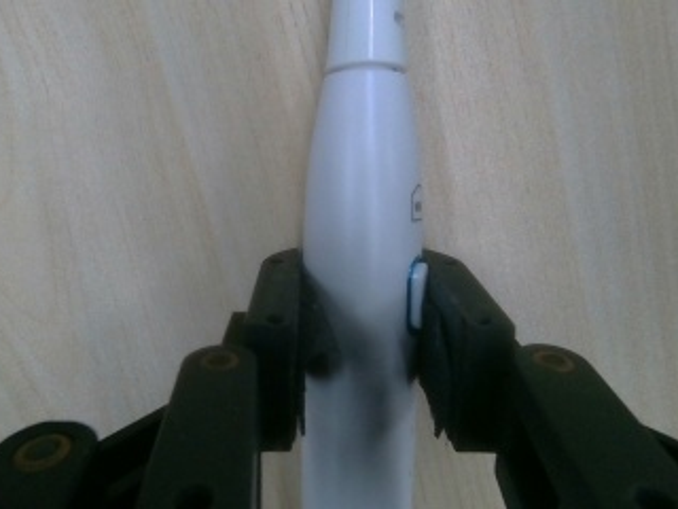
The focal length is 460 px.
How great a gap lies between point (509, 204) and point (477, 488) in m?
0.08

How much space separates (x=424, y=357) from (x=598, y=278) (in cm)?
5.4

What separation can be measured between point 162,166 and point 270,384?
6.1cm

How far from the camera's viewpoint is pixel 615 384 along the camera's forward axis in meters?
0.12

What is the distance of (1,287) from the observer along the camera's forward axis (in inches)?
4.38

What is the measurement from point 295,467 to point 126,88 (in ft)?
0.33

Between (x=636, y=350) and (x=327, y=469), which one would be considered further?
(x=636, y=350)

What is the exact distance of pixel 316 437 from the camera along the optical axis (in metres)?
0.09

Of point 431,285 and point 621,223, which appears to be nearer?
point 431,285

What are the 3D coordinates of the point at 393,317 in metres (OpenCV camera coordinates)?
(0.010, 0.012, 0.086)

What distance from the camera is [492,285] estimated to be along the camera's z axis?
11.3 cm

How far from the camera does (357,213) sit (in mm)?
83

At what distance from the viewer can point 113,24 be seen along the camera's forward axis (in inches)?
3.91

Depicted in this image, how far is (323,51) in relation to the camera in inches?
3.76

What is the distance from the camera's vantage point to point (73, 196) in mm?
107

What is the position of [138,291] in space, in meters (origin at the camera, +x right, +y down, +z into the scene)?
(-0.050, 0.009, 0.112)

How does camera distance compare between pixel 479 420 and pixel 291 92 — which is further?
pixel 291 92

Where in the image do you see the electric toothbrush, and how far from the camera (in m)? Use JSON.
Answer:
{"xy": [359, 213], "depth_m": 0.083}
